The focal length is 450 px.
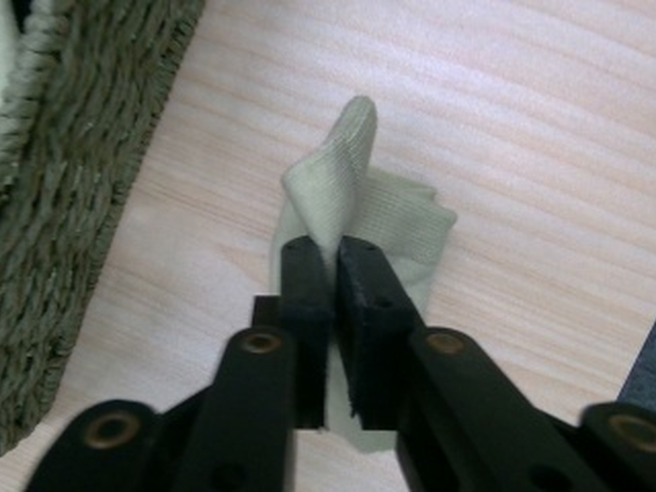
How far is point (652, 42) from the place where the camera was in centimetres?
15.0

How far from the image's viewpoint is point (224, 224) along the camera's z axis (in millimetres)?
152

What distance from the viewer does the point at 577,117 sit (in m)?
0.152

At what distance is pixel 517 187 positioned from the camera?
0.153 metres

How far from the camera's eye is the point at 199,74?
148 millimetres

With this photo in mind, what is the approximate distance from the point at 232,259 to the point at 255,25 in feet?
0.260

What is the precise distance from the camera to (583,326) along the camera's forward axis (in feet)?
0.517

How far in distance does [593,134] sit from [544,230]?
0.035 meters

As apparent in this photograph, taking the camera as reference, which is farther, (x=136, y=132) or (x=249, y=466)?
(x=136, y=132)

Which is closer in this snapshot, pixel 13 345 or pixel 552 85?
pixel 13 345

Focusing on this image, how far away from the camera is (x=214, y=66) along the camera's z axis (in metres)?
0.148

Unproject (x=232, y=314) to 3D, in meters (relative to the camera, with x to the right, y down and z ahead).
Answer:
(-0.034, 0.024, 0.155)

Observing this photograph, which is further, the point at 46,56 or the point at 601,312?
the point at 601,312

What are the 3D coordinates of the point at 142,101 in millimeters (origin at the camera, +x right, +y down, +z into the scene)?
(-56, -44, 130)

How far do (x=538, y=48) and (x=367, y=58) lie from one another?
5.5 cm

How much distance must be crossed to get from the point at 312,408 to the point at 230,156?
9.6cm

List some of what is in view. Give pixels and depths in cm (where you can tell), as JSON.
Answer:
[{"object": "tabletop", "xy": [554, 124], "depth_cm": 15.2}, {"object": "pale olive sock", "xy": [365, 212]}, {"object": "woven basket", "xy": [9, 206], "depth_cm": 9.0}]

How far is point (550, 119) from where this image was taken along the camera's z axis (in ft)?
0.498
